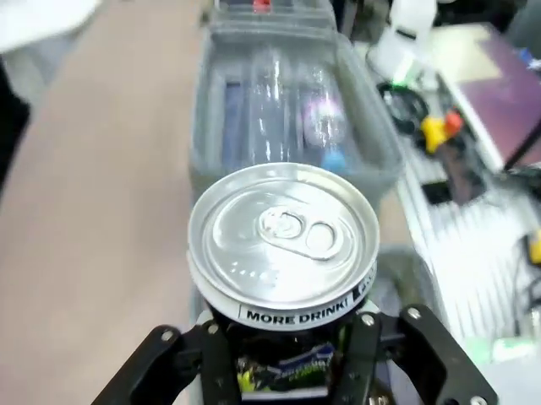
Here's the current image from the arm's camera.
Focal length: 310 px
**Question:** Estimate the camera's range to the spot at pixel (x=246, y=94). No need to be exact.
**Answer:** About 44 centimetres

**Question:** Camera-to-spot at pixel (x=409, y=13) range? No need to be exact.
**Answer:** About 57 centimetres

**Question:** What's the depth of the can at (x=283, y=239) in this frame? No need to be exact.
**Answer:** About 10 centimetres

**Question:** Answer this for the image: the spot at pixel (x=508, y=114) closer to the camera than the spot at pixel (x=243, y=303)? Yes or no?
**Answer:** No

**Question:** Estimate how far from the lens the spot at pixel (x=78, y=391) is. No need to be exact.
**Answer:** About 24 centimetres

